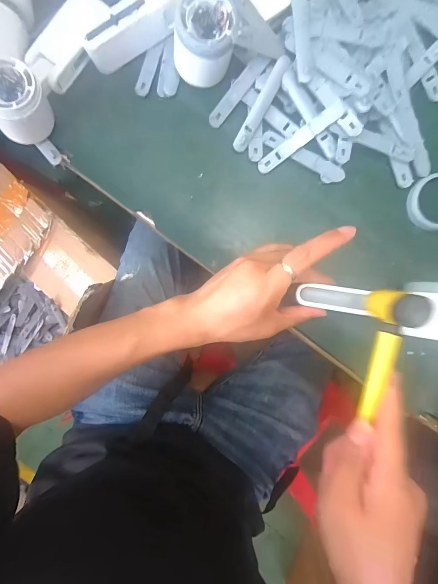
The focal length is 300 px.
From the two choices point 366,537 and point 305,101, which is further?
point 305,101

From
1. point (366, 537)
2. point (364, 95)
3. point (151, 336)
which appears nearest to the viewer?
point (366, 537)

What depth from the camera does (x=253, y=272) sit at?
27.7cm

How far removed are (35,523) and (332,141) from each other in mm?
465

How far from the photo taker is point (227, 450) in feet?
1.490

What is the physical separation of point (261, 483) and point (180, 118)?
20.92 inches

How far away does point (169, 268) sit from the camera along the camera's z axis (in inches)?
19.72

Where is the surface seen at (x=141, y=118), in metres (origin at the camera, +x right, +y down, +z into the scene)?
(-0.087, -0.189, 0.347)

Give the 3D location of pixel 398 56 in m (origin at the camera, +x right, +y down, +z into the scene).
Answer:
(0.177, -0.232, 0.333)

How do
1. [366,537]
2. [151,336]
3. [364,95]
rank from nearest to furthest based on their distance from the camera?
[366,537] < [151,336] < [364,95]

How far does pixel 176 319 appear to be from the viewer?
0.300 m

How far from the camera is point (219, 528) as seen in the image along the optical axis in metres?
0.344

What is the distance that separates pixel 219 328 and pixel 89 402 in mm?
290

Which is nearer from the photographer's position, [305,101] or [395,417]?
[395,417]

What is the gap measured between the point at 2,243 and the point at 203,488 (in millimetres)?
554

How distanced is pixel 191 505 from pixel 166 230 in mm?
324

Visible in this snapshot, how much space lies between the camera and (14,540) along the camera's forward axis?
0.717ft

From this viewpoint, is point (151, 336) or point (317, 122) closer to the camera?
point (151, 336)

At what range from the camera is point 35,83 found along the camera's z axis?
0.984ft

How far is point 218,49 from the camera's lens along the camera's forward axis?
0.304 meters

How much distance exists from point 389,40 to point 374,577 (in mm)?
472

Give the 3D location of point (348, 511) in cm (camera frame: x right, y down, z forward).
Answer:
(9.2, 15.8, 21.3)

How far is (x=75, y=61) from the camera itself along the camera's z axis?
12.98 inches
